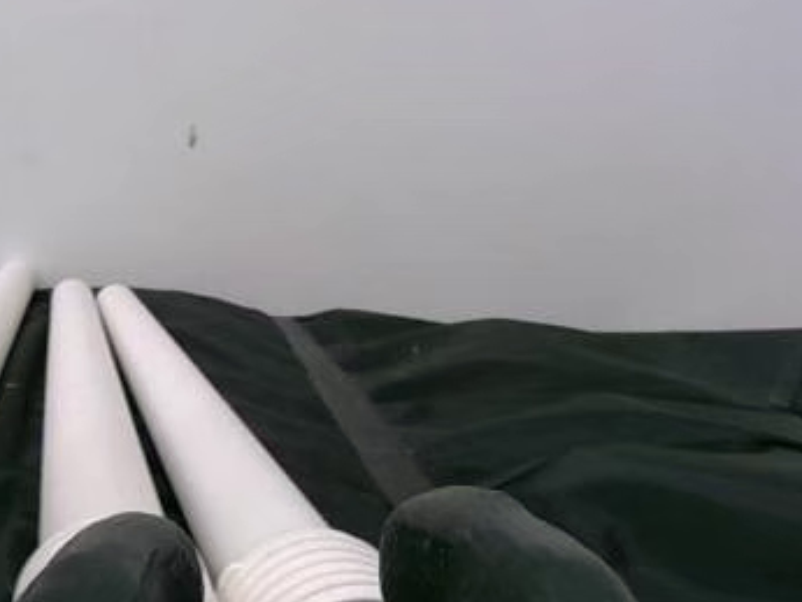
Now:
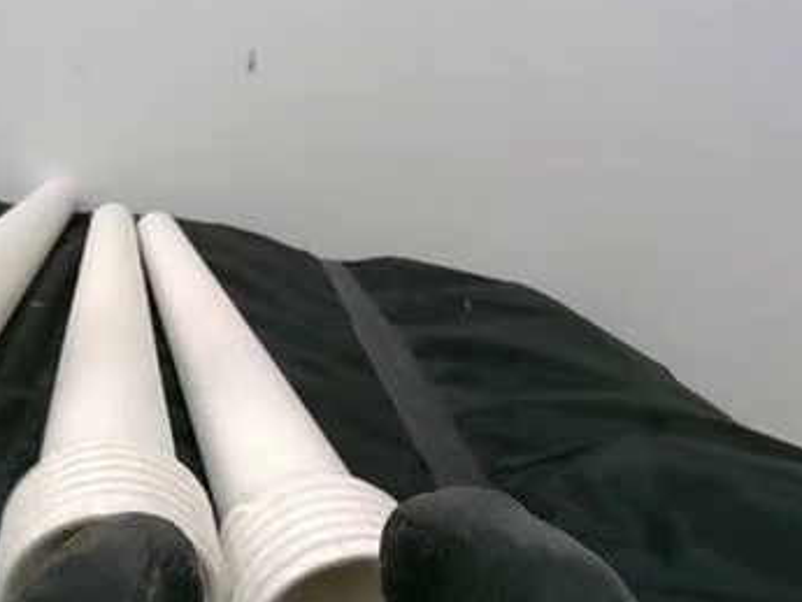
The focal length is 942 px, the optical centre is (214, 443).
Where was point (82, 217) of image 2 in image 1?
[43, 294]
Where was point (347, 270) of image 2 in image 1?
[300, 325]
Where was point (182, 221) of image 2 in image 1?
[139, 292]
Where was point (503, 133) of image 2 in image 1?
[432, 184]
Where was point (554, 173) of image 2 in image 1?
[483, 217]
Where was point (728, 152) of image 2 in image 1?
[640, 185]
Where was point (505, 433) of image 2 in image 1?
[463, 469]
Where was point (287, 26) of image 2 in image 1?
[221, 102]
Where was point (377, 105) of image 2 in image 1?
[312, 168]
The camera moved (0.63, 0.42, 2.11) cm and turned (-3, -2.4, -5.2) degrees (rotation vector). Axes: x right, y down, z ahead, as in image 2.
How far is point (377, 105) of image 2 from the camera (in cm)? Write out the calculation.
Same point in image 1: (312, 168)
Lens distortion: small
With the camera's turn undone = (312, 168) rotated by (3, 2.4, 5.2) degrees = (381, 124)
Shift in y = 124 - 105 = 19 px
Pixels from centre = 124 - 443 = -319 px
Depth = (focal length * move down - pixels from centre * move ahead) / shift = (942 * 0.42 - (-319) * 2.11) / 19 = (395.64 - (-673.09)) / 19 = 1068.73 / 19 = 56.2 cm
